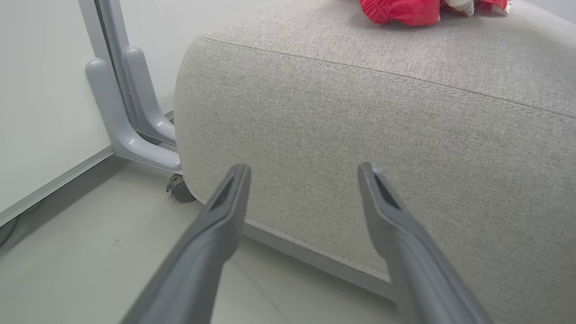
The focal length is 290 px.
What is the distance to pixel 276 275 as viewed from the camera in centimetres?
45.2

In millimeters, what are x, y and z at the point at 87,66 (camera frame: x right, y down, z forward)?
(-332, -158, 485)

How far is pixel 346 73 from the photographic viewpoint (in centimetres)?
24.2

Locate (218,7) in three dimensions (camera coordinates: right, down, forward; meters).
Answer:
(-0.175, -0.393, 0.717)

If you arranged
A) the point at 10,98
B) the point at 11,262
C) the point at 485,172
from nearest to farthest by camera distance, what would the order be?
1. the point at 485,172
2. the point at 10,98
3. the point at 11,262

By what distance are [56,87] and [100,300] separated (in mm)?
327

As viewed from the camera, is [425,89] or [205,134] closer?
[425,89]

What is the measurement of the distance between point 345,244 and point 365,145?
125 millimetres

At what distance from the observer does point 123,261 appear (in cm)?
46.7

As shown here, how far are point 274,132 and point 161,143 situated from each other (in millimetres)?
439

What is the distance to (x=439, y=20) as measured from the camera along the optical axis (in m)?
0.274

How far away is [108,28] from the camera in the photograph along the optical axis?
503mm

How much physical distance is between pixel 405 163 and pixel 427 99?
0.055 meters

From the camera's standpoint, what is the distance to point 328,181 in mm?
277

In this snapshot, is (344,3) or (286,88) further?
(344,3)

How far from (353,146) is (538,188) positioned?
14.3 cm

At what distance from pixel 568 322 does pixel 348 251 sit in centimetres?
20.9

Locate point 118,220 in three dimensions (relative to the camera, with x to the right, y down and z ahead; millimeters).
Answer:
(-301, 104, 532)

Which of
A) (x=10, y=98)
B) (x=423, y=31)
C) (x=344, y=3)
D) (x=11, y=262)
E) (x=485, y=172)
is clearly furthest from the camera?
(x=11, y=262)

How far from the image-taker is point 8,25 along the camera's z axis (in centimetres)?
37.4

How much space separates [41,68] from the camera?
0.428m

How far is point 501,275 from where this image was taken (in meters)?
0.235

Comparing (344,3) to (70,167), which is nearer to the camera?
(344,3)
